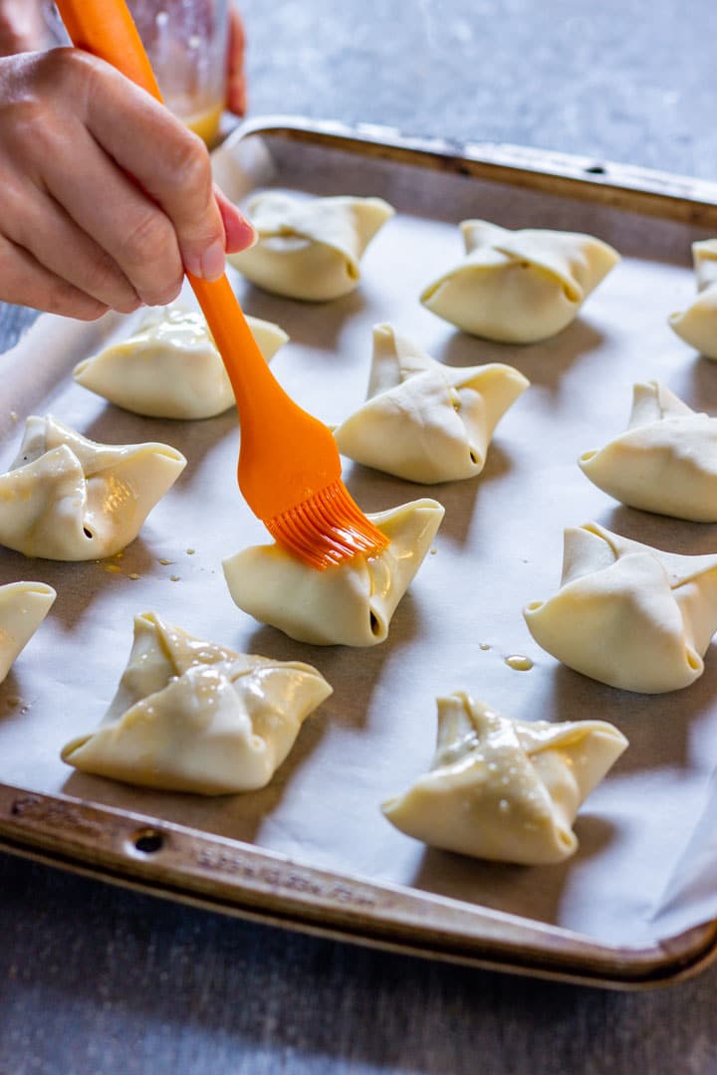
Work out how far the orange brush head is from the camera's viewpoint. About 61.1cm.
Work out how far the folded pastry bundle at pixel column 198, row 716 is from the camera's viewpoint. About 54.4cm.
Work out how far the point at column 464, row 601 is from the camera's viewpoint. About 62.5cm.
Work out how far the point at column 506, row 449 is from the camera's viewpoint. About 69.7cm.
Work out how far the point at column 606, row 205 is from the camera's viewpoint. About 80.7cm.
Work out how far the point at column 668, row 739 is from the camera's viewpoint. About 57.2cm.
